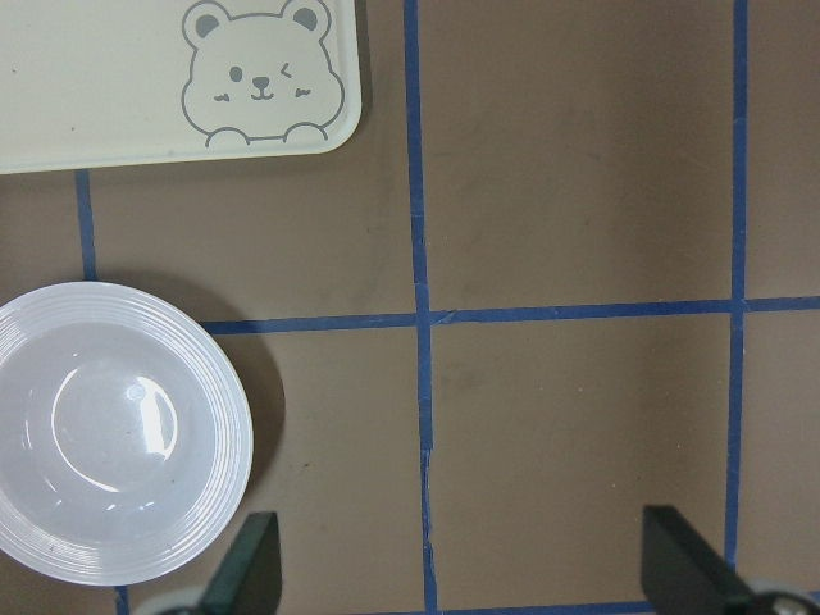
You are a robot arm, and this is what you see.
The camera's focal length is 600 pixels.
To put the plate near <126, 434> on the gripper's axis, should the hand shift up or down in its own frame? down
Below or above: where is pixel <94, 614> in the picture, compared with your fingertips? below
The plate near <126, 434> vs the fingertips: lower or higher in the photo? higher
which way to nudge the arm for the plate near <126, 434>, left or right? left
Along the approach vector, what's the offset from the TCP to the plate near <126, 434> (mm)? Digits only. 288
